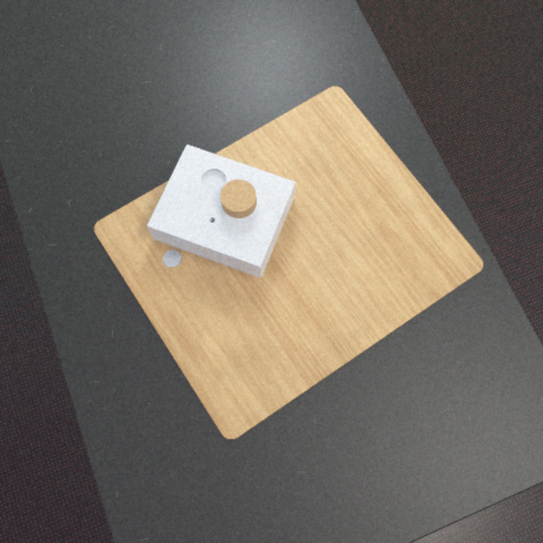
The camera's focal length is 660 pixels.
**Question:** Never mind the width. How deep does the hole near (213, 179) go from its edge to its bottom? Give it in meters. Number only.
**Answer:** 0.007

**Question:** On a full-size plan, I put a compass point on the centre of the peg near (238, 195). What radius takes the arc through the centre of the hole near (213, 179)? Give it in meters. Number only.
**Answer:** 0.049

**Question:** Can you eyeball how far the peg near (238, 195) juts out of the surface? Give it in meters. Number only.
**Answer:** 0.021

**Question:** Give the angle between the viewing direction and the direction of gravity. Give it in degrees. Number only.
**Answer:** 19

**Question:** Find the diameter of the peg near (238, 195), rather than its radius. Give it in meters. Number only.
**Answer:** 0.048

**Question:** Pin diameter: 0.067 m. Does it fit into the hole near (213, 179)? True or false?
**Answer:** False

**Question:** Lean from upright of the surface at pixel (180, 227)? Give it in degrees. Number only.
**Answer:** 90

